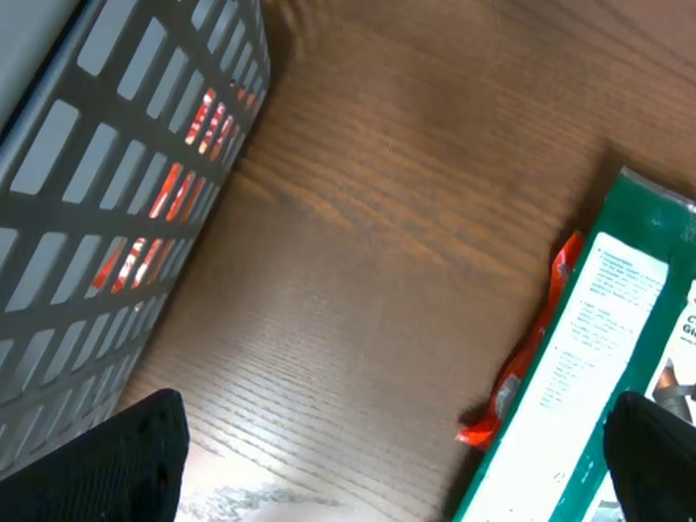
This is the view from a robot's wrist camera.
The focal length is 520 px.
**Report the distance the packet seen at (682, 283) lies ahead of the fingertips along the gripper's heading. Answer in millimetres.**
213 millimetres

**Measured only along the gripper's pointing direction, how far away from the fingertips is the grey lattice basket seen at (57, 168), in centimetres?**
6.5 centimetres

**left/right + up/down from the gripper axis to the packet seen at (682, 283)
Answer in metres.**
0.187 metres to the right / 0.100 metres down

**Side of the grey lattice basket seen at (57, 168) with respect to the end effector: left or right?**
left

